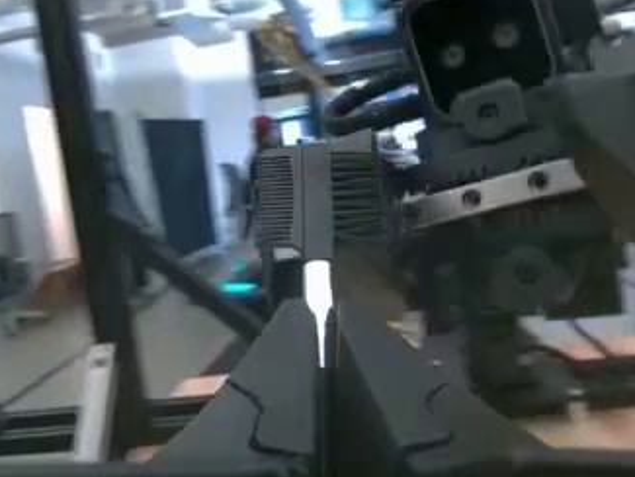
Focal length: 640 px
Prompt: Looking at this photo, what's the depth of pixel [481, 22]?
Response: Around 8.9 inches.

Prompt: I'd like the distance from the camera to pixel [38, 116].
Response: Around 188.8 inches.

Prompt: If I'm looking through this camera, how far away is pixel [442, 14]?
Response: Around 8.9 inches.

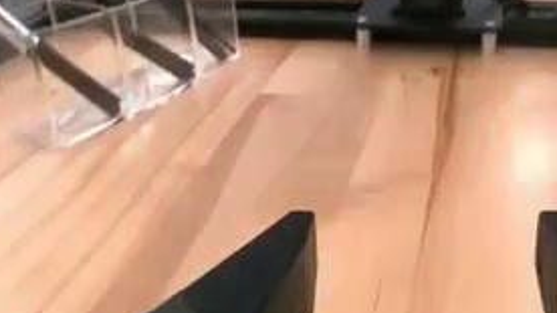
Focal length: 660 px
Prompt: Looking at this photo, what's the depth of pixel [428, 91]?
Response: Around 18.6 inches.

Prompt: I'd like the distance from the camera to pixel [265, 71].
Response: Around 21.1 inches.

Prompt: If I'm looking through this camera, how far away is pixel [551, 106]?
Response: Around 17.2 inches.

